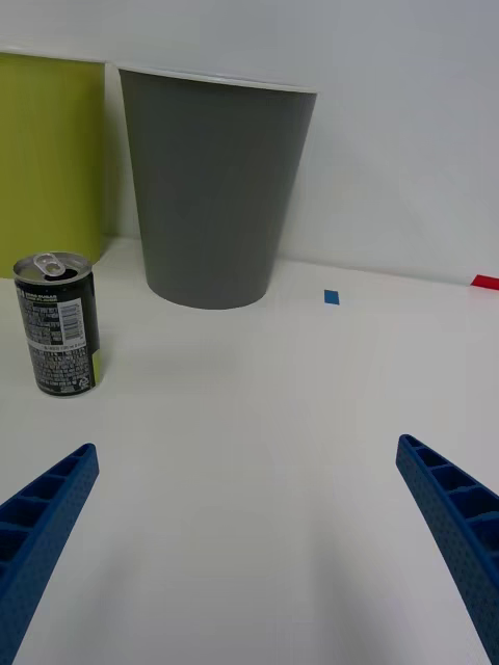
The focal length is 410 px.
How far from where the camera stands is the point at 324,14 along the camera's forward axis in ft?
1.511

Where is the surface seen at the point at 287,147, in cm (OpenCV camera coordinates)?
(4.0, -17.9, 38.6)

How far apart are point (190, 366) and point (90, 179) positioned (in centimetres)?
26.3

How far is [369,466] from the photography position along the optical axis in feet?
0.989

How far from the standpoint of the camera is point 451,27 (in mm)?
457

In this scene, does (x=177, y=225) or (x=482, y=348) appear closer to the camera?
(x=177, y=225)

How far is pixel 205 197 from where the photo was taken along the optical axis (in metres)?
0.391

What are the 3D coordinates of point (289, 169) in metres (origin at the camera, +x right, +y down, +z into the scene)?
(0.045, -0.167, 0.412)

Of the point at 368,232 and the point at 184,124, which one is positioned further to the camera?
the point at 368,232

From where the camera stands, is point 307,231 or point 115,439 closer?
point 115,439

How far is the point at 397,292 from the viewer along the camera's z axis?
0.567 metres

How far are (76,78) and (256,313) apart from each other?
29.7cm

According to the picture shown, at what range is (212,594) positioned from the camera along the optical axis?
214mm

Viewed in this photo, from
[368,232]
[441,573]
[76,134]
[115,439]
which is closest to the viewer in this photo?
[441,573]

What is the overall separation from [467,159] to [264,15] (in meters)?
0.309

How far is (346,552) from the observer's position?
24.2cm

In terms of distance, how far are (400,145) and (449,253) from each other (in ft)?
0.571

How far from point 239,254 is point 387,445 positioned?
23.9 centimetres

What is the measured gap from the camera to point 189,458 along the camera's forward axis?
11.35 inches

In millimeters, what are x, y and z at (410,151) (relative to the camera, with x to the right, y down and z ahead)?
(215, -241, 529)

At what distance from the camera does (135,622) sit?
19.9 cm

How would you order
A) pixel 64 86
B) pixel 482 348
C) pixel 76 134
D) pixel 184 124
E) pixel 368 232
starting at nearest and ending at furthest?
pixel 184 124
pixel 64 86
pixel 76 134
pixel 482 348
pixel 368 232

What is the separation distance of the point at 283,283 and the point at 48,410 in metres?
0.340
